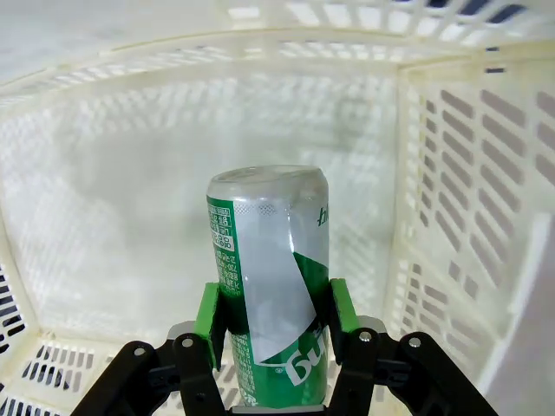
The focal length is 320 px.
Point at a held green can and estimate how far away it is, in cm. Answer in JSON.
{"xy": [273, 295], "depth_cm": 12.0}
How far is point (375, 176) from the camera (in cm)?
21.9
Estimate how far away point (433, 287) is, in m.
0.179
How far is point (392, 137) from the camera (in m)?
0.210
